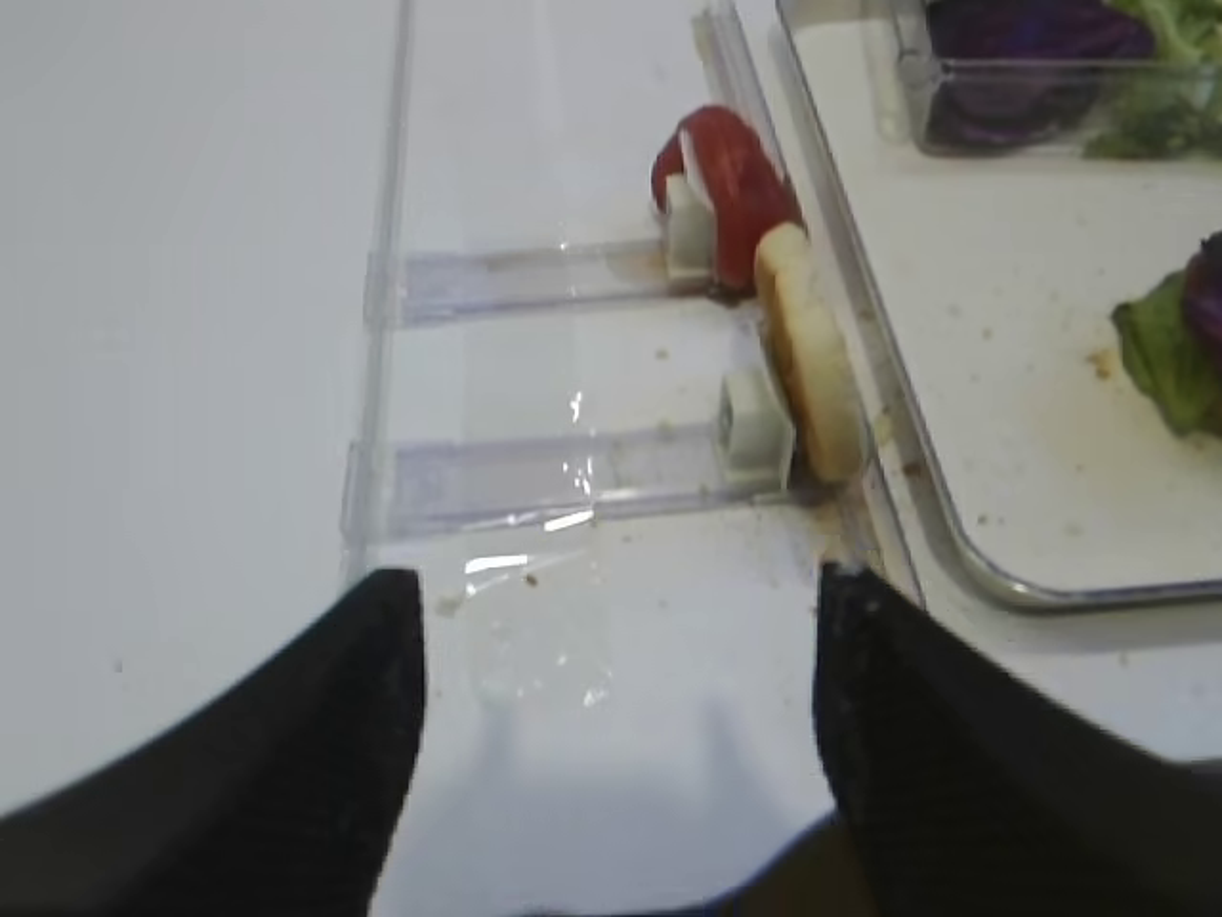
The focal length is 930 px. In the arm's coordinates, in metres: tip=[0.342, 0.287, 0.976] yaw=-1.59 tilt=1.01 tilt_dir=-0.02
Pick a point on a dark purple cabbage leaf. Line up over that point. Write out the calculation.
Dark purple cabbage leaf: pixel (1003, 106)
Where the gripper would land: (617, 883)
Error right in the picture ≈ 0.177 m
Error up in the picture ≈ 0.310 m
Picture right, in the arm's axes = (cos(yaw), sin(yaw)) = (cos(-1.59), sin(-1.59)) = (-0.019, -1.000)
Picture up, in the arm's axes = (-sin(yaw), cos(yaw)) = (1.000, -0.019)
Move = error right · picture right + error up · picture up = 0.177 · (-0.019, -1.000) + 0.310 · (1.000, -0.019) = (0.307, -0.183) m
New position = tip + move = (0.342, 0.287) + (0.307, -0.183) = (0.649, 0.104) m
Distance to move = √(0.307² + (-0.183)²) = 0.357 m
Lined up already (within 0.02 m)? 0.357 ≥ 0.02, so no
